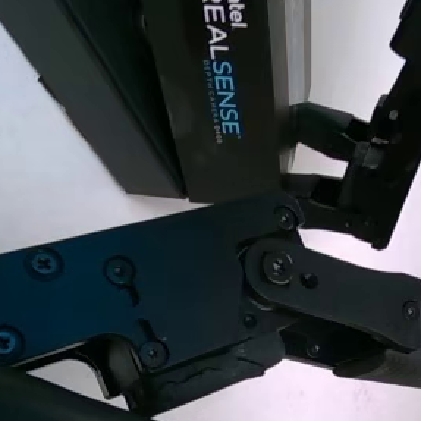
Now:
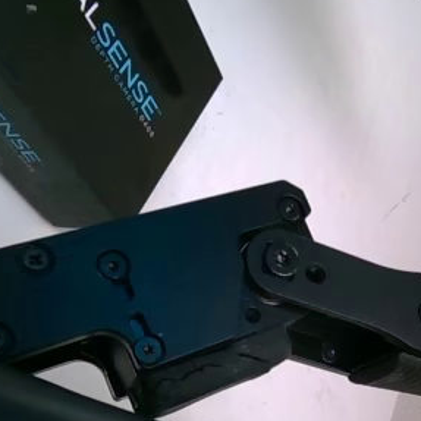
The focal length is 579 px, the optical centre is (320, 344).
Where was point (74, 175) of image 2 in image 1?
[148, 155]
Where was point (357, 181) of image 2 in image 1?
[419, 191]
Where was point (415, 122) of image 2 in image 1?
out of view
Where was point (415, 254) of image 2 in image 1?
out of view
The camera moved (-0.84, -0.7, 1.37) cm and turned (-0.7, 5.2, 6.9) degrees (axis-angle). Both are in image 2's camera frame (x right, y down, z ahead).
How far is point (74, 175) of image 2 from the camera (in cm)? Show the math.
Same point in image 1: (148, 155)
Lens distortion: small
Without the rotation = (148, 155) rotated by (0.7, -5.2, -6.9) degrees = (65, 167)
Parallax in x = 65 − 74 = -9 px, too small to triangulate
Depth by eye ≈ 20.2 cm
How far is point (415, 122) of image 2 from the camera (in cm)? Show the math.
Same point in image 1: out of view, so can't triangulate
Depth by eye ≈ 75.3 cm
